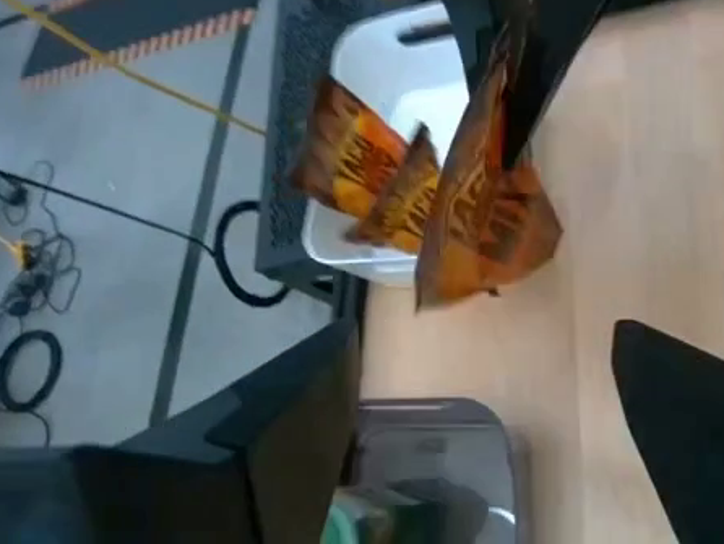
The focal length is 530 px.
Gripper aimed at the white bin located at (406, 80), within 0.03 m? Answer yes or no.
No
How much more must the gripper move forward for its fingers to be level with the white bin located at (406, 80)? No need to be exact.
Approx. 0.37 m
